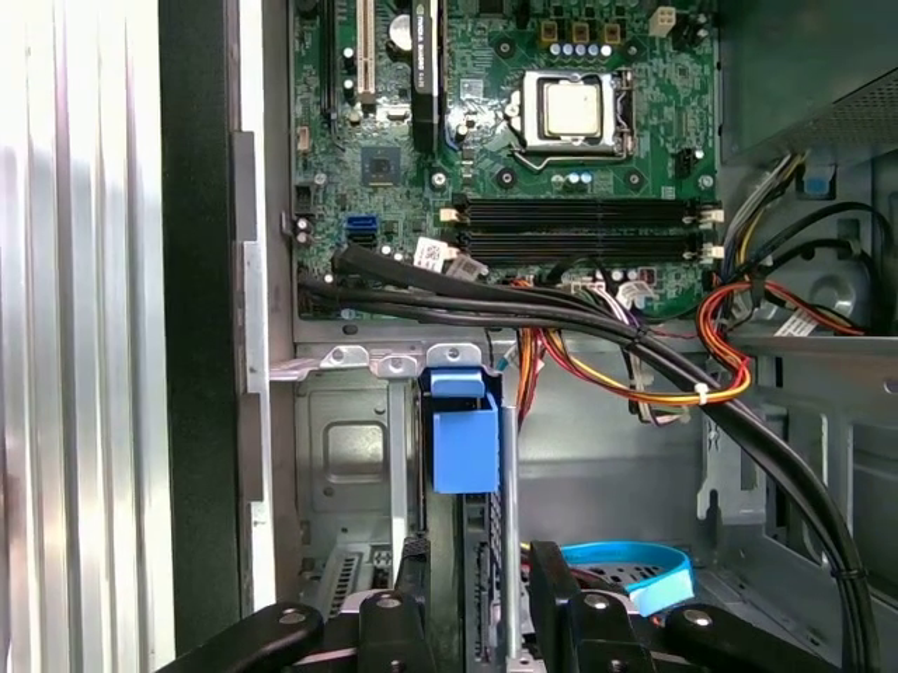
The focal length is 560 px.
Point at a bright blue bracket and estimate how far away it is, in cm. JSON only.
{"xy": [466, 435], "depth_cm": 17.6}
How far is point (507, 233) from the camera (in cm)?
31.3
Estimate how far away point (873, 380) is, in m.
0.217
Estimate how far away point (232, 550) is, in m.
0.156
